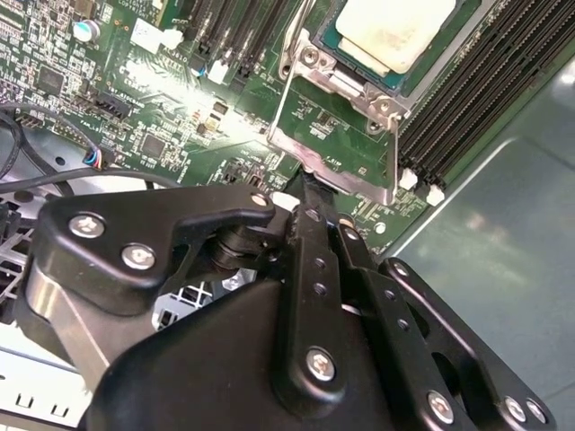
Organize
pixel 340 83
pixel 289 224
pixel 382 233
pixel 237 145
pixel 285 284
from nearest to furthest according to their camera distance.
pixel 285 284, pixel 289 224, pixel 340 83, pixel 237 145, pixel 382 233

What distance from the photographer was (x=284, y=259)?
3.91 inches

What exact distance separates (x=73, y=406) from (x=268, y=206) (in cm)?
18.0

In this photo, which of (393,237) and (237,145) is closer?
(237,145)

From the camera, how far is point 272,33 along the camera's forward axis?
0.554ft

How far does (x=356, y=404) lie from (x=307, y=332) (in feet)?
0.052

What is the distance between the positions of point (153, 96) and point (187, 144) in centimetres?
3.0

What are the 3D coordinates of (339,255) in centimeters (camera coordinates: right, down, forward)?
(1.8, 1.4, 11.8)

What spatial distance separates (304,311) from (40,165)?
0.194m

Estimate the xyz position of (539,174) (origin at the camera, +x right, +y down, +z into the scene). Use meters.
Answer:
(0.120, -0.019, 0.167)

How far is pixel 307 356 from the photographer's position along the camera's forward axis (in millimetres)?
63

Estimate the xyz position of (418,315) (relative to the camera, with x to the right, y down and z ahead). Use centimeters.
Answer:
(3.9, 3.0, 10.6)

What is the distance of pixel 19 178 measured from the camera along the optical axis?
20.5 cm

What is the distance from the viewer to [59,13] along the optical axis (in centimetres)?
16.4

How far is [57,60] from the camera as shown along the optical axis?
0.577 feet

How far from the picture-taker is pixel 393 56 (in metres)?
0.168

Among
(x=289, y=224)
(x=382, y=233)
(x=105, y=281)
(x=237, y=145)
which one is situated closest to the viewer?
(x=105, y=281)

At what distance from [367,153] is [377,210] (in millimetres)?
41

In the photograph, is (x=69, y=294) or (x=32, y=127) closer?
(x=69, y=294)

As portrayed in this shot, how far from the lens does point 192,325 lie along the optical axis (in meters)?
0.066

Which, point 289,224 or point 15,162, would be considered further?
point 15,162

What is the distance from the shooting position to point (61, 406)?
19.7 centimetres

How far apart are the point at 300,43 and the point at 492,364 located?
0.492 ft
